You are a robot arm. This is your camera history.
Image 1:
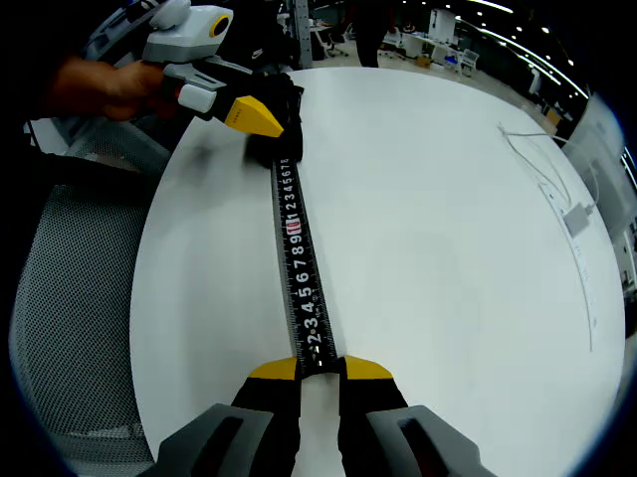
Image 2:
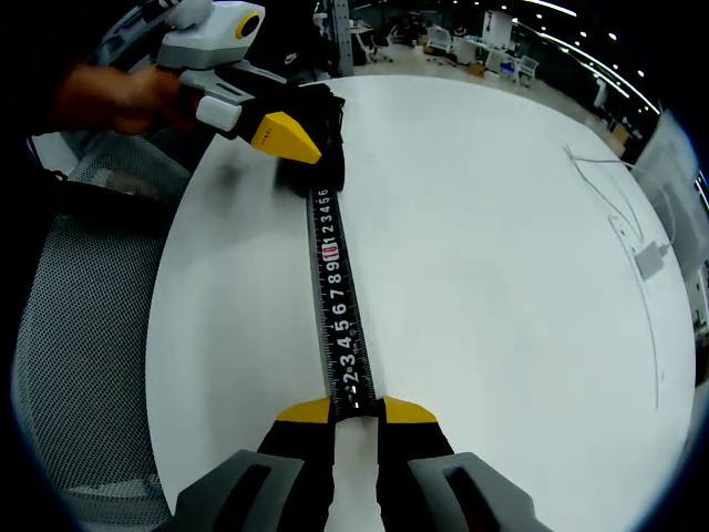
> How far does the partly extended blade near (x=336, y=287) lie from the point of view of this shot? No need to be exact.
Around 13 cm
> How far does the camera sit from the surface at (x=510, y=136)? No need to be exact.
Around 24 cm
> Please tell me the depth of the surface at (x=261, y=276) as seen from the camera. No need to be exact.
Around 16 cm
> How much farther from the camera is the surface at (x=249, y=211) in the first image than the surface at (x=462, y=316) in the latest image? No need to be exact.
3 cm
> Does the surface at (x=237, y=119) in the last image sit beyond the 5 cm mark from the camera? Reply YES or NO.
YES
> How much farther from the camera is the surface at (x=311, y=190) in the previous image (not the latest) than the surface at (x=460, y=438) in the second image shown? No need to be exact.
7 cm
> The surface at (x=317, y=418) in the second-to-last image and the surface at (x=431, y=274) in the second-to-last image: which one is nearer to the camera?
The surface at (x=317, y=418) in the second-to-last image
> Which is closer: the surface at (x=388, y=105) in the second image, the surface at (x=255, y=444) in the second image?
The surface at (x=255, y=444) in the second image
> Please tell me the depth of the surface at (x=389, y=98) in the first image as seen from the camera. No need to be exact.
Around 26 cm
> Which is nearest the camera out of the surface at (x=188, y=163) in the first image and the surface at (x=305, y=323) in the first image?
The surface at (x=305, y=323) in the first image
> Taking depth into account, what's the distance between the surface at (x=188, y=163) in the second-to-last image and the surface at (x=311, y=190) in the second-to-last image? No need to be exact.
Around 18 cm
